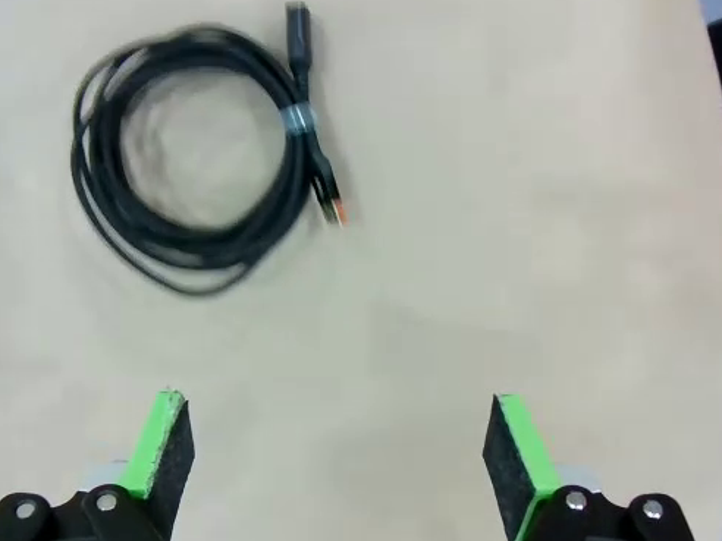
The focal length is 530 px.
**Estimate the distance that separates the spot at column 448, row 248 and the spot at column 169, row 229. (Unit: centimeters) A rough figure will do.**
14 cm or so.

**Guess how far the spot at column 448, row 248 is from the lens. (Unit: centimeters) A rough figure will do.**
Maybe 28 cm.

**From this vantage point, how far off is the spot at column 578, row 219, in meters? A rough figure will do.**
Estimated at 0.28 m.

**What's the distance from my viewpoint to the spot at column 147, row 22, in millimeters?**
It's roughly 245 mm from the lens.

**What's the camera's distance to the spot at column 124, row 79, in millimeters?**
I'd say 233 mm.

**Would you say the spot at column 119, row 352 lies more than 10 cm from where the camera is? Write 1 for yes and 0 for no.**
1

